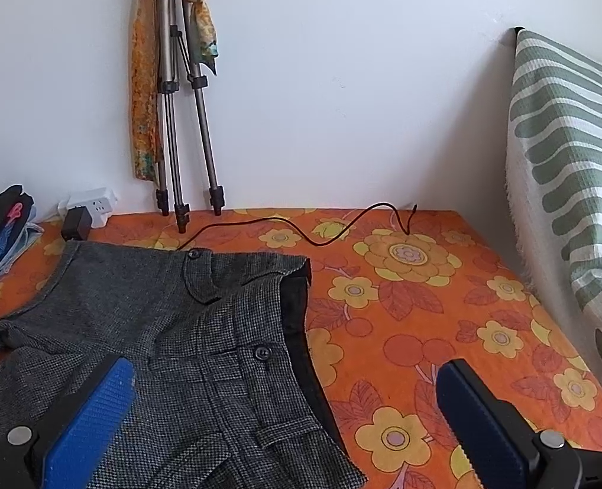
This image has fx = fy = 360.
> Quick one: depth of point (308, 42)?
554 millimeters.
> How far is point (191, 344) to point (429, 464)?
258 millimeters.
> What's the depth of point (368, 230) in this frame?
642 millimeters.
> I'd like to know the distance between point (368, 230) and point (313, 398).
378 millimeters.
